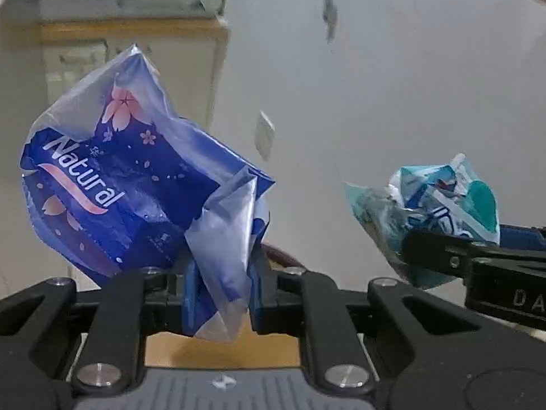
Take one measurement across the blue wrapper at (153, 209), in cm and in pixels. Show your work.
Physical size ≈ 7.2 cm
Endpoints: (87, 277), (219, 142)
Size in pixels = √((219 − 87)² + (277 − 142)²) = 189 px
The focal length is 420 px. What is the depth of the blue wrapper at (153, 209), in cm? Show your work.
Depth = focal length × physical size / size in pixels = 420 × 7.2 / 189 = 16.0 cm
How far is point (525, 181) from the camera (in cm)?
41.2
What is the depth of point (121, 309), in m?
0.081
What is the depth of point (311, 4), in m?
0.827
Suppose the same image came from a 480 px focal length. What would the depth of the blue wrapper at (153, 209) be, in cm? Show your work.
Depth = focal length × physical size / size in pixels = 480 × 7.2 / 189 = 18.3 cm
